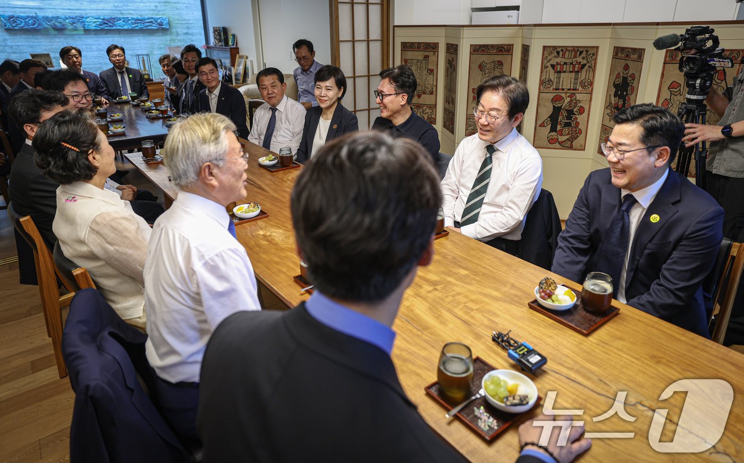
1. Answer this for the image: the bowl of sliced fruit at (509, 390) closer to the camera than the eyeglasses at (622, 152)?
yes
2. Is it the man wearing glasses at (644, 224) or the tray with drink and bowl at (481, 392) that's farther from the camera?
man wearing glasses
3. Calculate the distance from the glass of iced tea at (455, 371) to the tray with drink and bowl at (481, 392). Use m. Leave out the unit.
0.097
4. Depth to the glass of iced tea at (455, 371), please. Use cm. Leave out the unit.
122.5
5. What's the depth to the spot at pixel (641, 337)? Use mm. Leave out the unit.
1468
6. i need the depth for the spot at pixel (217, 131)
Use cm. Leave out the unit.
155.1
